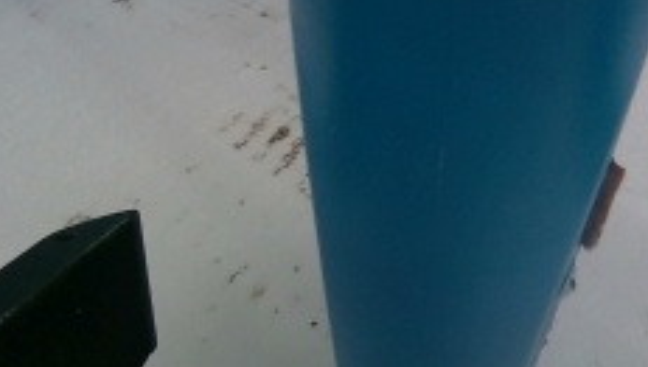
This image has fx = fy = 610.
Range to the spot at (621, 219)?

In camera coordinates, the spot at (621, 219) has a depth of 0.208 metres.

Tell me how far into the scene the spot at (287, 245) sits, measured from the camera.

The spot at (287, 245) has a depth from the camera of 0.213 metres.

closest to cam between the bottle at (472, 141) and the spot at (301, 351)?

Weighing the bottle at (472, 141) against the spot at (301, 351) for camera distance, the nearer is the bottle at (472, 141).

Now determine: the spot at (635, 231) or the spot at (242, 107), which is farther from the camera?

Comparing how far the spot at (635, 231) and the spot at (242, 107) are from the camera, the farther is the spot at (242, 107).

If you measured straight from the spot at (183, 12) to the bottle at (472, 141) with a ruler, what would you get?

The vector from the spot at (183, 12) to the bottle at (472, 141) has a length of 0.273 metres.

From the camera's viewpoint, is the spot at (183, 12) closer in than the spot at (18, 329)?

no

